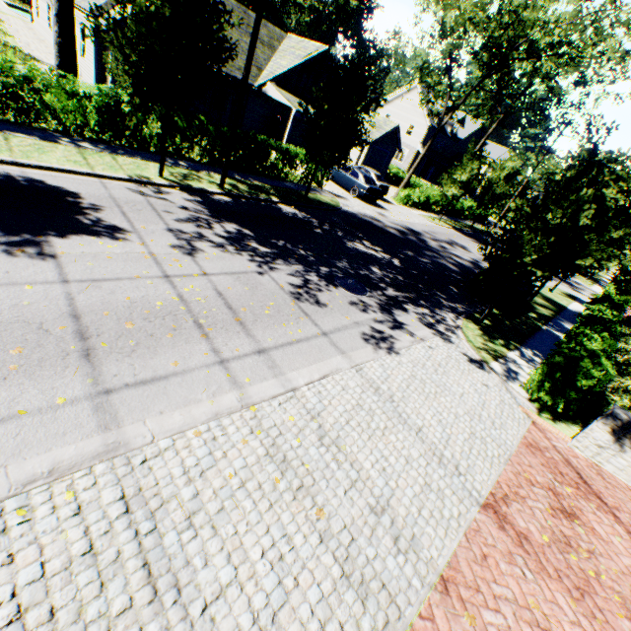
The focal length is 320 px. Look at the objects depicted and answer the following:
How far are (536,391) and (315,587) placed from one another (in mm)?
7779

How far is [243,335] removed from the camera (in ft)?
20.9

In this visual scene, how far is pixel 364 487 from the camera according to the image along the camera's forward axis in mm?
4680

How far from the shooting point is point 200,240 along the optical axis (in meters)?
8.88

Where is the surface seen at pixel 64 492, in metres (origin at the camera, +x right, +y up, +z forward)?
(-2.64, -1.86, 3.32)

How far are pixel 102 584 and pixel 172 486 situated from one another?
99 cm

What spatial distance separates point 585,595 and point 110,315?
843 centimetres

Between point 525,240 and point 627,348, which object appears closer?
point 525,240

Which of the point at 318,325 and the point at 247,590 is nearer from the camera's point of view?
the point at 247,590

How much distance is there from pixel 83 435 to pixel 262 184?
14.1 metres

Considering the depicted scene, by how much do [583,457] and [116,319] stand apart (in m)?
10.2

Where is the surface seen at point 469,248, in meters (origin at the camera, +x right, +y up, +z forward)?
(11.61, 5.01, 23.73)

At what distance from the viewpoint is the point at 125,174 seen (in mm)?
10273

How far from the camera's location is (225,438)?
14.7 ft

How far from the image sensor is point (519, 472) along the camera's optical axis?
624 centimetres

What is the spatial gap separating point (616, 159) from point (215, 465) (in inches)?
474

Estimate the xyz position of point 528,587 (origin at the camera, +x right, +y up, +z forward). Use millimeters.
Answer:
(2936, -3736, 4340)

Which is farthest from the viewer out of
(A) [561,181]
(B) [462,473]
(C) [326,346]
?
(A) [561,181]

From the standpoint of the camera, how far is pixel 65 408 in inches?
157

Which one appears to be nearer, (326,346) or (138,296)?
(138,296)

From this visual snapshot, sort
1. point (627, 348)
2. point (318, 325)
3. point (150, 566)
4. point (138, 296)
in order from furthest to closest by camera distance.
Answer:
point (627, 348) > point (318, 325) > point (138, 296) > point (150, 566)

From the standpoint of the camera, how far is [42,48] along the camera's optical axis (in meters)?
22.1

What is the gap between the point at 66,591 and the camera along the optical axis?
2781 millimetres
